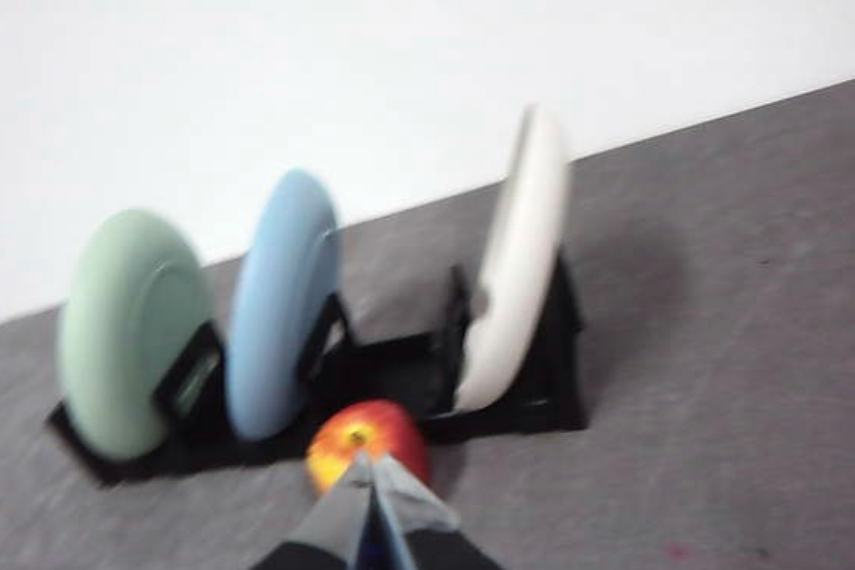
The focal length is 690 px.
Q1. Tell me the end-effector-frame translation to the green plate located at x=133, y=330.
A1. 16.4 cm left, 9.2 cm down and 33.3 cm forward.

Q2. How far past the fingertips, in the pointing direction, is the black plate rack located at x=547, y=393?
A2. About 27.8 cm.

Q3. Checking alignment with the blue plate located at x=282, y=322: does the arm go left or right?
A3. Left.

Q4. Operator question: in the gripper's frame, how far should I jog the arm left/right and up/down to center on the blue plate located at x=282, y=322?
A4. 5.5 cm left and 6.8 cm down.

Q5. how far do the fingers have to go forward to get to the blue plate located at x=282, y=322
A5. About 27.9 cm.

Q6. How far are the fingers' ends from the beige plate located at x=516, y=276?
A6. About 23.4 cm.

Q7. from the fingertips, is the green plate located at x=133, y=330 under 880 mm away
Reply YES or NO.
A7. YES.

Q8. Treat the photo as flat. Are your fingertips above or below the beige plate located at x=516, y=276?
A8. Below.

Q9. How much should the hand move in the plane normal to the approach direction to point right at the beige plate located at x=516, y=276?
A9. 7.2 cm right and 2.3 cm down.

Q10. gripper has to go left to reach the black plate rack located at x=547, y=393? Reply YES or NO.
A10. NO.

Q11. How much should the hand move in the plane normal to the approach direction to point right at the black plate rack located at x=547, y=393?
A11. 10.9 cm right and 11.5 cm down.

